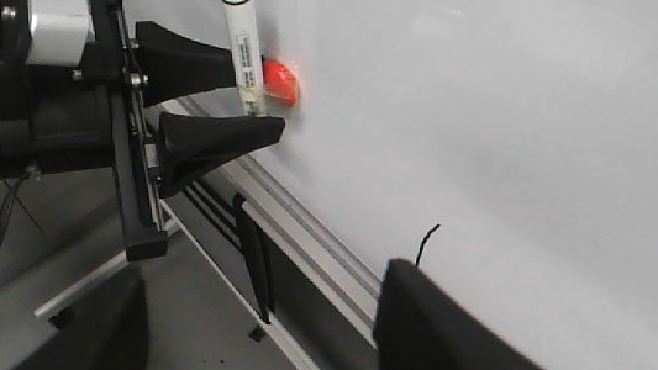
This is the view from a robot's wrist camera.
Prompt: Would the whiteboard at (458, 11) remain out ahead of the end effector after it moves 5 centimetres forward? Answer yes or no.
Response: Yes

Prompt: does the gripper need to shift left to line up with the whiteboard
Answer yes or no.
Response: No

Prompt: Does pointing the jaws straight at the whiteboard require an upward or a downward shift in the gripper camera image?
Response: Up

